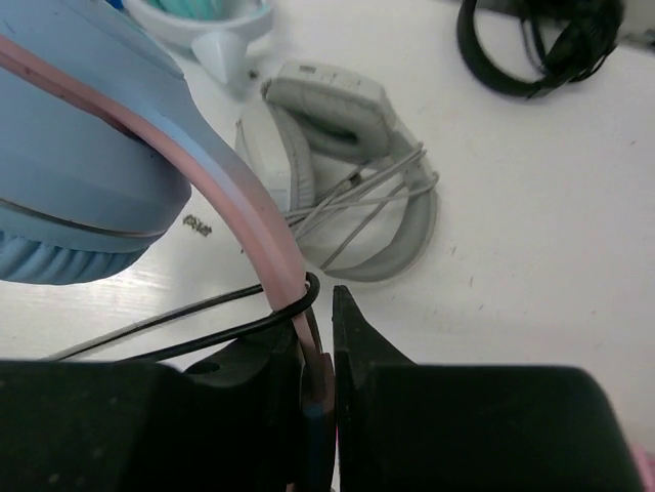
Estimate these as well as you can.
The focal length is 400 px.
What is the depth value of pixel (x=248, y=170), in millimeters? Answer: Roughly 97 mm.
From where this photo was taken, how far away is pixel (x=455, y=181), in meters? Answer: Estimated at 0.439 m.
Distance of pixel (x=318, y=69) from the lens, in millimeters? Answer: It's about 336 mm away.
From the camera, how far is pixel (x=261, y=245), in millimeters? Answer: It's roughly 93 mm from the lens.
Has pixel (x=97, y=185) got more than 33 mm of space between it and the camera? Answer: Yes.
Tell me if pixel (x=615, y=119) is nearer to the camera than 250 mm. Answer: No.
